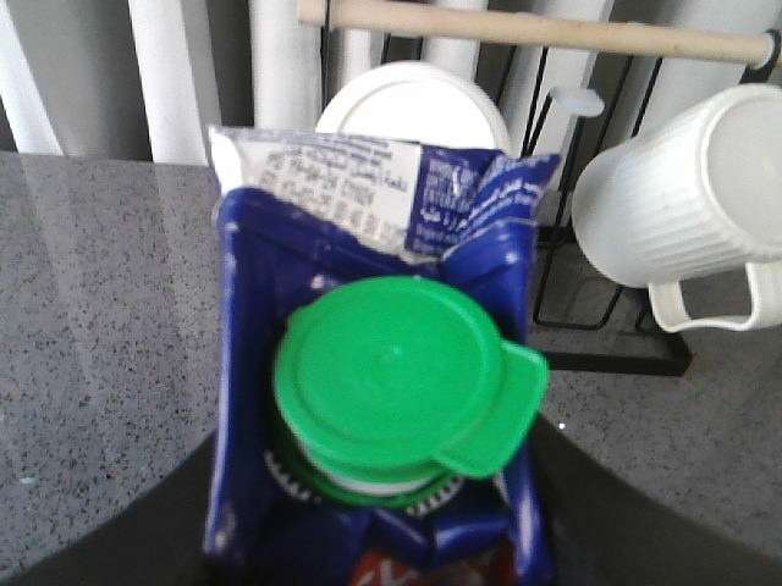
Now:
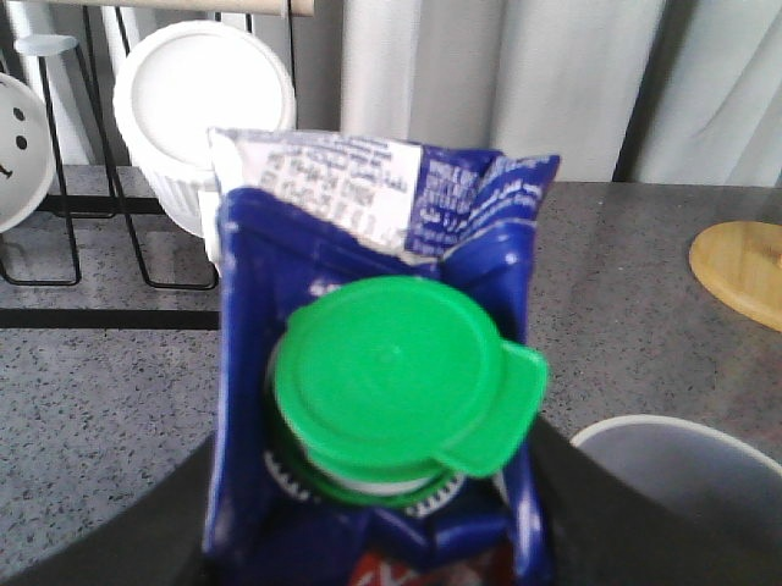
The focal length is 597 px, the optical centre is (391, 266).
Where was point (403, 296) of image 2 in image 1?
moved
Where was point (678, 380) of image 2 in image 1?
out of view
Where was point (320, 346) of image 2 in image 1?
moved
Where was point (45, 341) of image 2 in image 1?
hidden
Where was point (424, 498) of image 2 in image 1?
moved
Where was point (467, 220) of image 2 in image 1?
moved
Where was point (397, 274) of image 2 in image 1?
moved
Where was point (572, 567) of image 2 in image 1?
on the gripper
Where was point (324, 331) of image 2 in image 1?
moved
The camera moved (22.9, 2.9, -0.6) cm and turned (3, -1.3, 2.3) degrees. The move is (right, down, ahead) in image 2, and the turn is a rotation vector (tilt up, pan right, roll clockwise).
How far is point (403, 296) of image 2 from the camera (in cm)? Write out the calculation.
Match in image 1: it moved, so can't triangulate
Estimated depth: about 8.1 cm
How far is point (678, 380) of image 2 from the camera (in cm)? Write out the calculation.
Match in image 1: out of view, so can't triangulate
Estimated depth: about 34.5 cm
